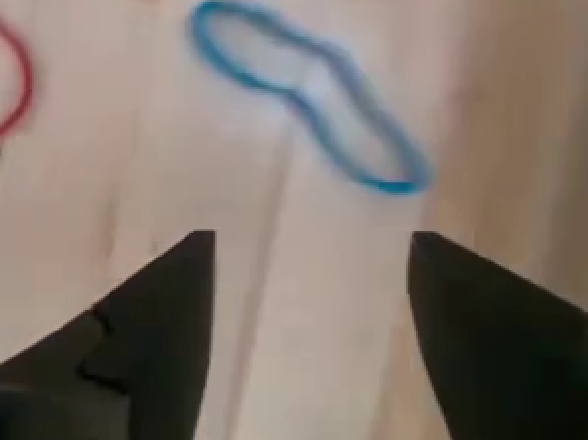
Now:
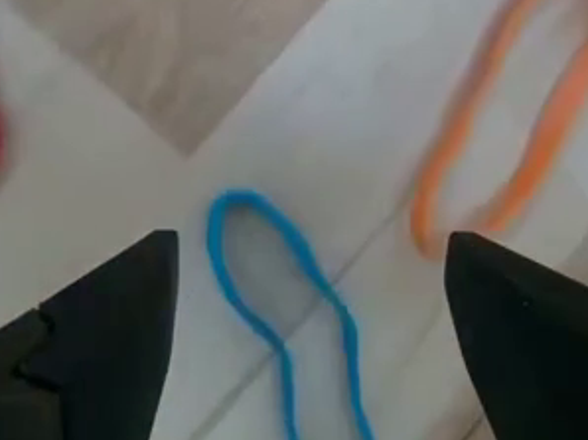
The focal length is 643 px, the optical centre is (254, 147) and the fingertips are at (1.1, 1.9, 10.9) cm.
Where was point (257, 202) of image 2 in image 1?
[223, 4]
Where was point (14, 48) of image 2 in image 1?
out of view
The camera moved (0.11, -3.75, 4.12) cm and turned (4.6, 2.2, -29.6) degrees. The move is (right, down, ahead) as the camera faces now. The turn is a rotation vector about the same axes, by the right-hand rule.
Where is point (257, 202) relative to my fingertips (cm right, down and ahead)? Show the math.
In image 1: (223, 4)
Lens distortion: small
Corrected for the turn = (223, 4) rotated by (-4.6, -2.2, 29.6) degrees = (261, 52)
Disparity in y = 52 - 202 = -150 px
Pixels from centre = 52 - 147 = -95 px
Depth = (focal length * move down - pixels from centre * move ahead) / disparity = (643 * (-3.75) - (-95) * 4.12) / (-150) = (-2411.25 - (-391.4)) / (-150) = -2019.85 / (-150) = 13.5 cm
Right of the camera = (x - centre x) * depth / focal length = (257 - 254) * 13.5 / 643 = 0.1 cm
Down from the camera = (y - centre y) * depth / focal length = (202 - 147) * 13.5 / 643 = 1.2 cm
From the fingertips = (right, down, depth) - fingertips = (0.1, 1.2, 13.5) - (1.1, 1.9, 10.9) = (-1.0, -0.7, 2.6) cm
Between the fingers? no
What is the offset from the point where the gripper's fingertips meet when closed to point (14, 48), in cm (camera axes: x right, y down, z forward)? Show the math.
In image 1: out of view, so can't triangulate
Depth by eye: about 12.2 cm
Right of the camera = (x - centre x) * depth / focal length = (14 - 254) * 12.2 / 643 = -4.6 cm
Down from the camera = (y - centre y) * depth / focal length = (48 - 147) * 12.2 / 643 = -1.9 cm
From the fingertips = (right, down, depth) - fingertips = (-4.6, -1.9, 12.2) - (1.1, 1.9, 10.9) = (-5.7, -3.8, 1.3) cm
Between the fingers? no
